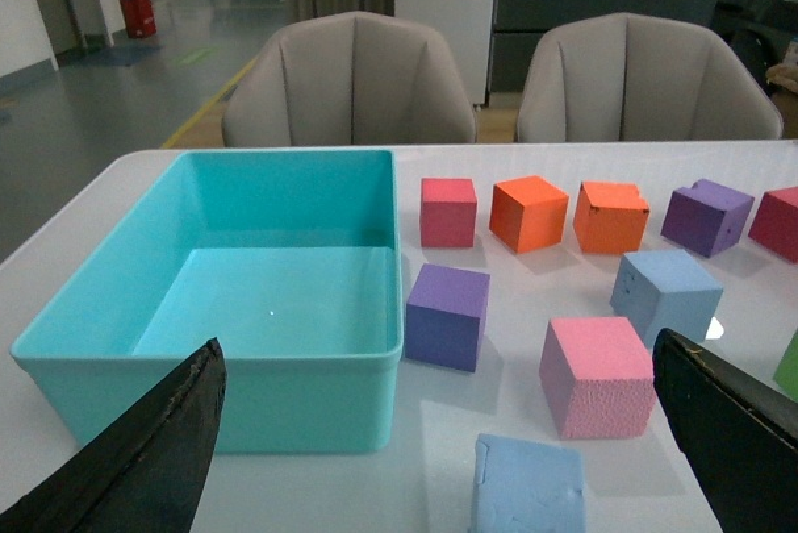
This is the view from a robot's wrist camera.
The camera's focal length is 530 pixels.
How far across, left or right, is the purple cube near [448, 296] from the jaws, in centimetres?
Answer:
4.8 centimetres right.
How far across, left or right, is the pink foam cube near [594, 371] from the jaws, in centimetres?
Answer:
13.5 centimetres right.
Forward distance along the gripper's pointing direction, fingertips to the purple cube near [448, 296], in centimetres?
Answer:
About 25.1 centimetres.
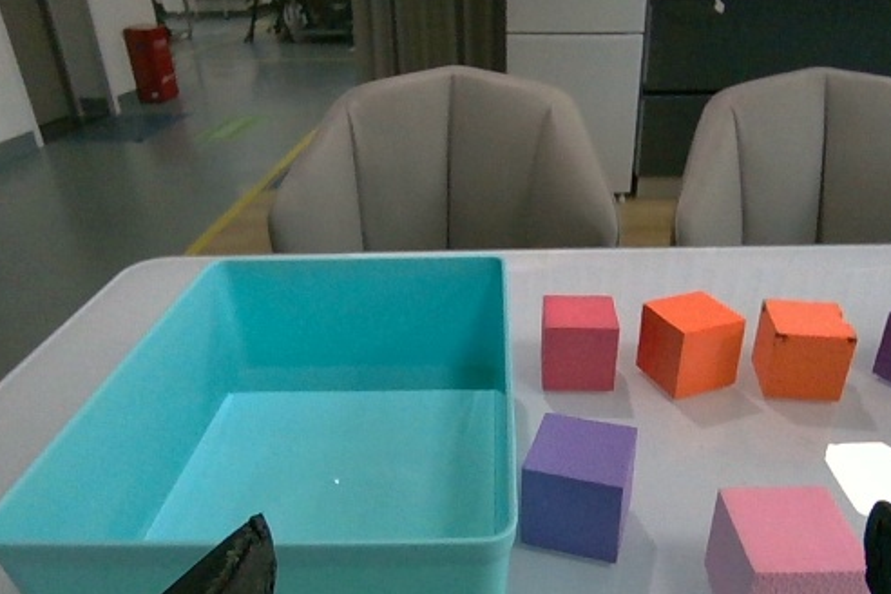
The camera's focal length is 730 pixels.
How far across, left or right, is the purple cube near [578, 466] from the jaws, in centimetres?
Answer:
4.5 centimetres right.
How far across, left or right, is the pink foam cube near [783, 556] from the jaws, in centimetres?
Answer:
13.6 centimetres right.
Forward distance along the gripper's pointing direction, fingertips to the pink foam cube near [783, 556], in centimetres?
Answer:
About 17.5 centimetres.
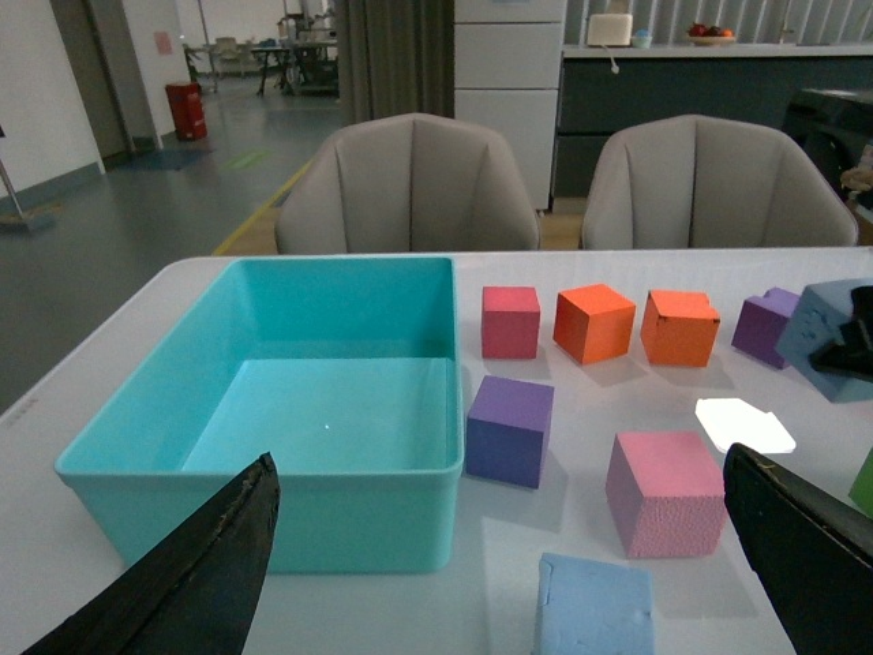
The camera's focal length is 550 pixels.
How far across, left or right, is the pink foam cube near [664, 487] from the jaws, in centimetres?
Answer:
13.6 centimetres right.
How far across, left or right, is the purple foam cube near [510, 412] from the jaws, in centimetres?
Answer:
4.7 centimetres right.
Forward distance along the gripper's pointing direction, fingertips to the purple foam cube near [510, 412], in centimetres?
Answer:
About 24.7 centimetres.
